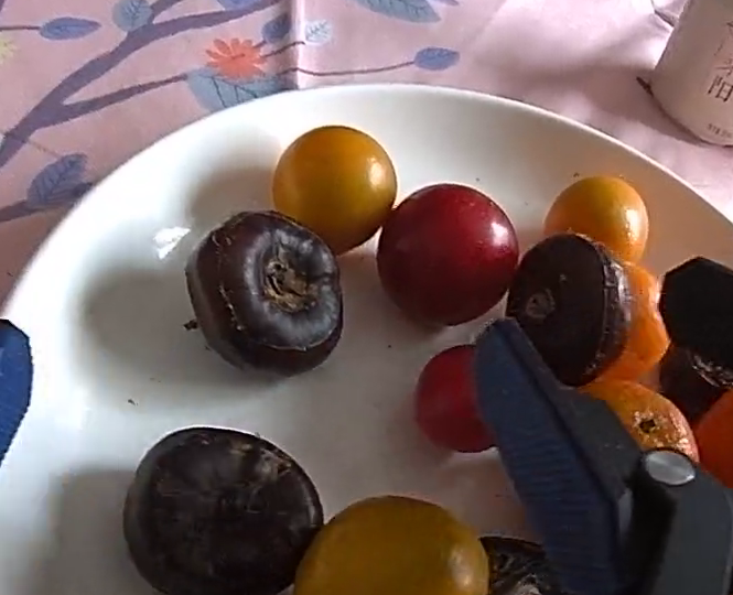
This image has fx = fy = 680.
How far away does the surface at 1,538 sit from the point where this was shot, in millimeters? Approximately 114 millimeters.
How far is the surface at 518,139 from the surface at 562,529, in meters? ~0.179 meters
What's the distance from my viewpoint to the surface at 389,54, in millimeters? Around 295 millimeters.
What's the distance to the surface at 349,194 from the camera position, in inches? I'd estimate 7.4 inches.
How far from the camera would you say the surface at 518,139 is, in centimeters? It's 23.8 centimeters away.
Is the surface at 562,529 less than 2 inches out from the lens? No.
